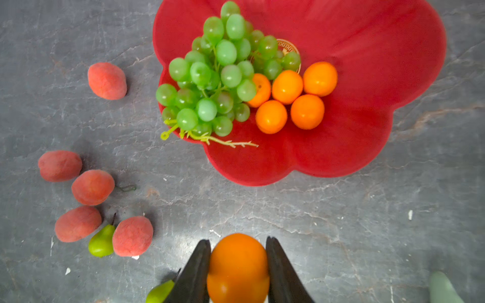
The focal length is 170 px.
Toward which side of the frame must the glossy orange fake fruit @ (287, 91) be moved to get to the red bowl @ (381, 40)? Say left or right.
right

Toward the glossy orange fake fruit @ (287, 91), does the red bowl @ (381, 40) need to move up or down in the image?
down

